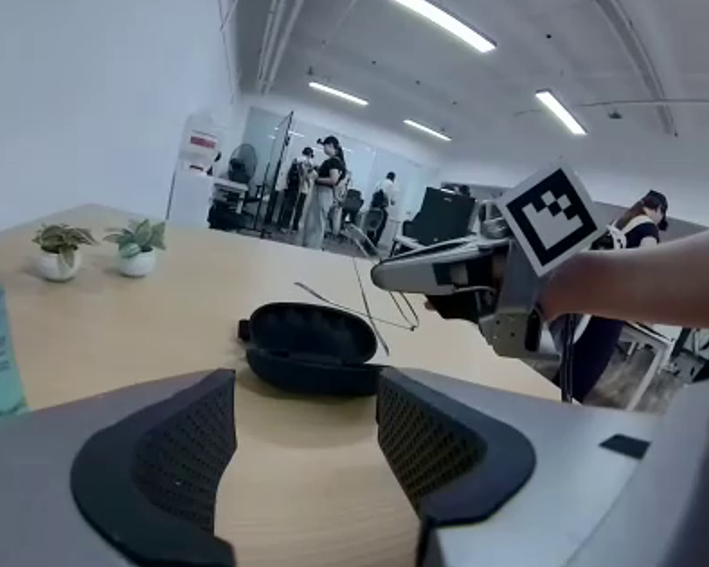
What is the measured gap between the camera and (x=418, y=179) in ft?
17.224

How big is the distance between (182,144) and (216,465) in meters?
2.187

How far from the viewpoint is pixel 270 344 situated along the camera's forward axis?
1.051ft

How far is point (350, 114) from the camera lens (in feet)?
14.910

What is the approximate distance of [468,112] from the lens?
5.091m

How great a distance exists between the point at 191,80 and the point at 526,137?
5899 mm

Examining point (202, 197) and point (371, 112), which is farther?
point (371, 112)

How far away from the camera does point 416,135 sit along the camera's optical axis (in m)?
5.124

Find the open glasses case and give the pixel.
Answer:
(308, 348)

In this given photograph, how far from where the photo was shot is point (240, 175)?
13.474 feet

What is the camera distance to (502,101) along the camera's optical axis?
4231mm

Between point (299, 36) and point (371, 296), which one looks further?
point (299, 36)

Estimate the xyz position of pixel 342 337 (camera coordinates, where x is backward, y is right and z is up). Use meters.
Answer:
(-0.374, -0.015, -0.074)

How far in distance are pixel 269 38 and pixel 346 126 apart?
2315 millimetres

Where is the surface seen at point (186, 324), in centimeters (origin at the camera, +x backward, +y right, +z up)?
(-29.8, -20.4, -5.8)

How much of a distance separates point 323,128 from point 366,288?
15.770 ft

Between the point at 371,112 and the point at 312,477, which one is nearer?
the point at 312,477

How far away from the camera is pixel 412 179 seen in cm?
521.6
